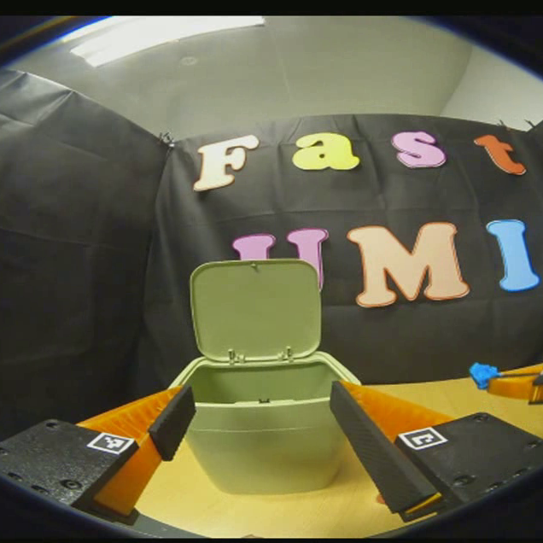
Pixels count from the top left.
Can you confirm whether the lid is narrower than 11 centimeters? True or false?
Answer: false
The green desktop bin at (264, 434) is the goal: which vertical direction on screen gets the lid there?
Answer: down
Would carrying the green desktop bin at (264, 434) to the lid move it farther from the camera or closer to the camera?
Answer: farther
